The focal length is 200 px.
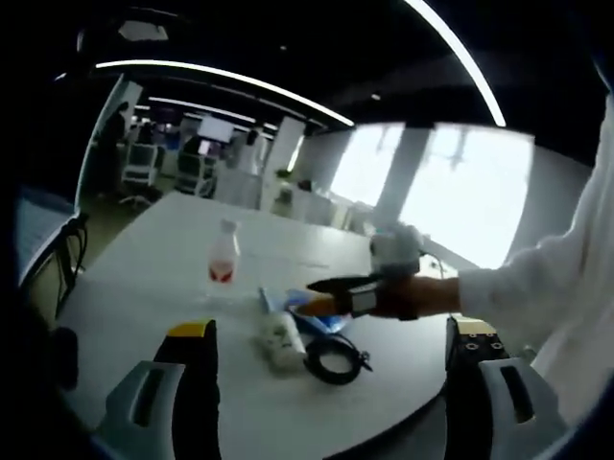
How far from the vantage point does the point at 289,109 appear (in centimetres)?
453.4

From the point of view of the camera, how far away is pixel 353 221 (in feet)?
7.034

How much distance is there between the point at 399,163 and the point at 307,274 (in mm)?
3187

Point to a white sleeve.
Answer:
(537, 287)

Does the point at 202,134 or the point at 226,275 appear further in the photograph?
the point at 202,134

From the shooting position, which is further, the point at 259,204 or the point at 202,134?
the point at 202,134

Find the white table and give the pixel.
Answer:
(144, 278)

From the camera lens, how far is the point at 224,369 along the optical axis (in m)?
0.226

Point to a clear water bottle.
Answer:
(223, 257)

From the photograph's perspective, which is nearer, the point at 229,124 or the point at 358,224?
the point at 358,224

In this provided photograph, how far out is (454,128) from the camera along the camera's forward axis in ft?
7.731

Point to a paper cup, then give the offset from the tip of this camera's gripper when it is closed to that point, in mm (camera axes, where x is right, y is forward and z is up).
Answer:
(278, 335), offset (-69, 158, -105)

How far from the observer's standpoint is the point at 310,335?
0.376m

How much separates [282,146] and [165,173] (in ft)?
10.653

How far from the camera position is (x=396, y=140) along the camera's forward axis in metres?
3.318

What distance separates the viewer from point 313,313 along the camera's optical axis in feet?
0.805

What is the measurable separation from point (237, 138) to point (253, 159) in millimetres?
448

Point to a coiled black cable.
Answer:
(333, 357)

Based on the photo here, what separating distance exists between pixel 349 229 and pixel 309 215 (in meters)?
0.484

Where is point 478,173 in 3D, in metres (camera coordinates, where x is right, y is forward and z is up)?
(2.034, 2.063, 0.809)

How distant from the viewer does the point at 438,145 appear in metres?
2.589

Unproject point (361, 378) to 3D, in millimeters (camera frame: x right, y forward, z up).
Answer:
(66, 301, -260)
